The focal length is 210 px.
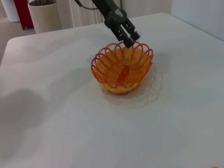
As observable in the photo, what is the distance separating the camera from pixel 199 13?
661 millimetres

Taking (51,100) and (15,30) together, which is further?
(15,30)

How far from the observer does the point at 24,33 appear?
2436 millimetres

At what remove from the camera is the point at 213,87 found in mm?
417

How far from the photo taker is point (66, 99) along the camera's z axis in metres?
0.416

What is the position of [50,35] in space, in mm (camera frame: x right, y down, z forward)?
(-213, -162, 713)

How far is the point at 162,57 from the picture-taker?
0.535 metres

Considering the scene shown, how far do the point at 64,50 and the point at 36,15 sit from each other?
4.914 feet

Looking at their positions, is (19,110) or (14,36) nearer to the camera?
(19,110)

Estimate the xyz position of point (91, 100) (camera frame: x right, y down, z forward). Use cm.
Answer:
(-4.3, 3.1, 40.8)

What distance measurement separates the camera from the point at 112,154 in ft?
0.991

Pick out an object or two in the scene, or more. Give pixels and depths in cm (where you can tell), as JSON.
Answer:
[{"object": "beige bin", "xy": [43, 14], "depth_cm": 187.7}, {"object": "basket", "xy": [120, 70]}]

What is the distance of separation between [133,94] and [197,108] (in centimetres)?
11.7

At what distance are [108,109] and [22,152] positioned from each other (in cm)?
15.2

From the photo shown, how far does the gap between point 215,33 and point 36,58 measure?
50.8 centimetres

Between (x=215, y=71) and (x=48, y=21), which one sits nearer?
(x=215, y=71)

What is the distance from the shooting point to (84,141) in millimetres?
326

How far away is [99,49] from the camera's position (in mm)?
596
